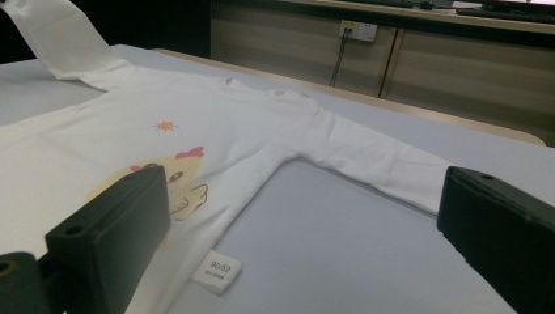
- How far do you reckon the spot at 424,75 is from the spot at 433,13 (mm)? Number only.
= 265
- How far back is the spot at 490,39 relative to the spot at 110,114, as seen by the camera (mm)? Number only.
= 847
- between the spot at 424,75 and the spot at 291,298 which is further from camera
= spot at 424,75
- Is the spot at 378,71 further back in the scene than the spot at 433,13?
= Yes
